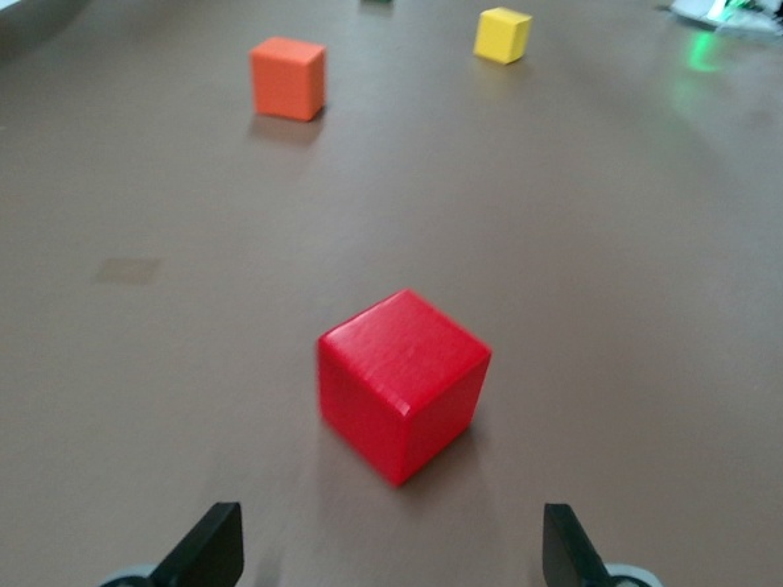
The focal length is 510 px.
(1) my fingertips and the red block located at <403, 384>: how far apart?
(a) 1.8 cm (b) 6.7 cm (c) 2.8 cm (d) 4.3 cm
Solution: d
